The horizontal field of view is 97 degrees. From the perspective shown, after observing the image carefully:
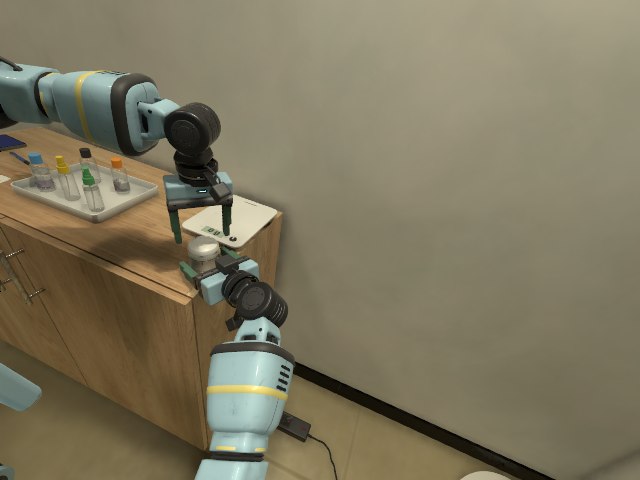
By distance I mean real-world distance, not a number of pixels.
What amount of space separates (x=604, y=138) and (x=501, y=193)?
0.190 m

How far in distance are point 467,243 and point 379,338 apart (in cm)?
47.9

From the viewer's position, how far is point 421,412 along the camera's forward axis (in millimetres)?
1153

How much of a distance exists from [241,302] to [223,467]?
0.710 ft

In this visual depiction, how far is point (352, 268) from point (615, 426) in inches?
36.80

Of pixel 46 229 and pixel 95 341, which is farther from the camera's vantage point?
pixel 95 341

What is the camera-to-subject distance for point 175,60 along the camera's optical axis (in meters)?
0.760

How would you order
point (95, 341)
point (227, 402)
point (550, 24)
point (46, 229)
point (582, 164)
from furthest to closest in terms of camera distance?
point (95, 341) > point (46, 229) > point (582, 164) > point (550, 24) > point (227, 402)

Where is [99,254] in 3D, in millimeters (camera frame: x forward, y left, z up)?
(598, 466, -31)

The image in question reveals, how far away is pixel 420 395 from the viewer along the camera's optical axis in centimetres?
110.2

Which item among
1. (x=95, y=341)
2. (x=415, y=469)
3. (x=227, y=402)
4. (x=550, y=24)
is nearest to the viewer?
(x=227, y=402)

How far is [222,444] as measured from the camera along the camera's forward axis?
0.355m

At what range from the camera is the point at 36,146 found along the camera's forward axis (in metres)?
0.925

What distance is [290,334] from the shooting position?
1.189 m

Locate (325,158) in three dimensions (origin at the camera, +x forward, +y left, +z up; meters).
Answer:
(0.754, -0.015, 0.217)

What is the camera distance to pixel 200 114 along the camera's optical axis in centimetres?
43.2

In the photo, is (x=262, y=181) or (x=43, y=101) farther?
(x=262, y=181)

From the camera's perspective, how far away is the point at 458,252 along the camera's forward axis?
759mm

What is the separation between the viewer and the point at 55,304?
29.69 inches

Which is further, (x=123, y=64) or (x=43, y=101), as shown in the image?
(x=123, y=64)

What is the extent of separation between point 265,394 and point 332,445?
0.958 m

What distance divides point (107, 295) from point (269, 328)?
1.411 feet

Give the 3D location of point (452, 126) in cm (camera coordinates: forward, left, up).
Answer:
(62.0, -29.0, 24.9)
